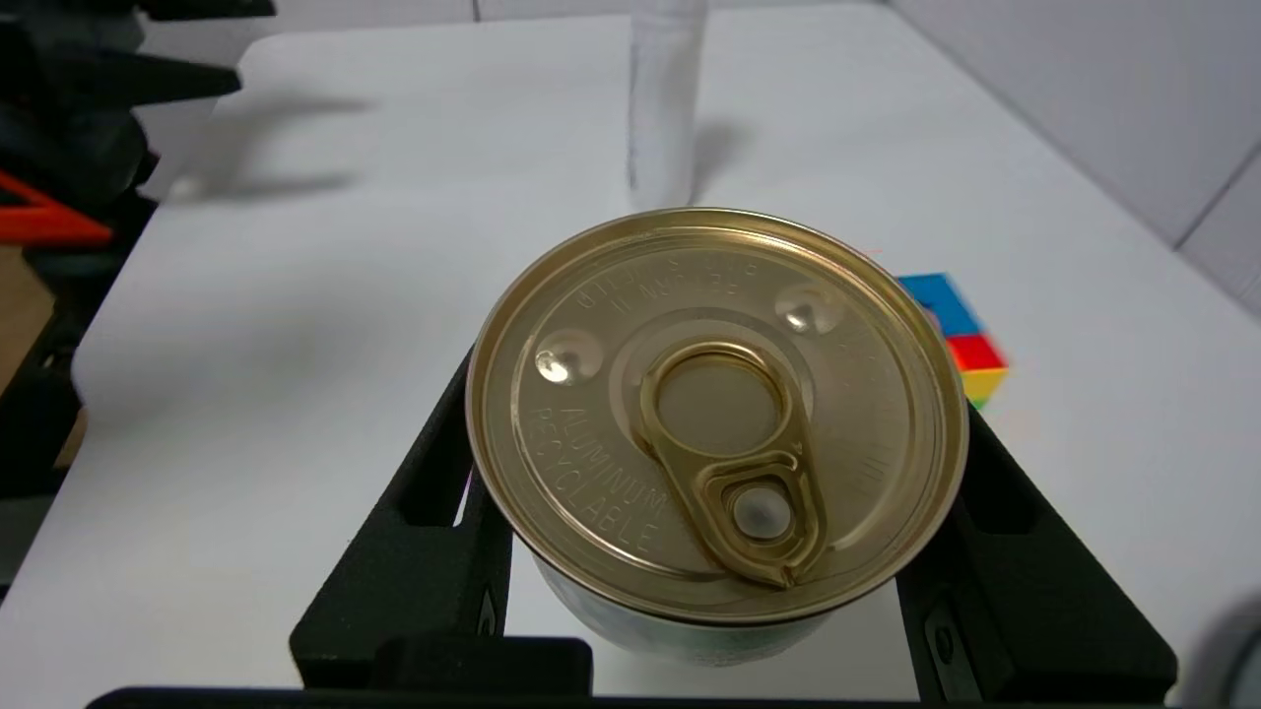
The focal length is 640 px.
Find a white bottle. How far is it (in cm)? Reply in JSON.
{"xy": [663, 185], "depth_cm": 37.2}
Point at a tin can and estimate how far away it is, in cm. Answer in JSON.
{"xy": [715, 407], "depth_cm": 9.4}
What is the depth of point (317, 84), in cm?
52.9
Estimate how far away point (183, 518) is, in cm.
25.7
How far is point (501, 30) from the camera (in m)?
0.647
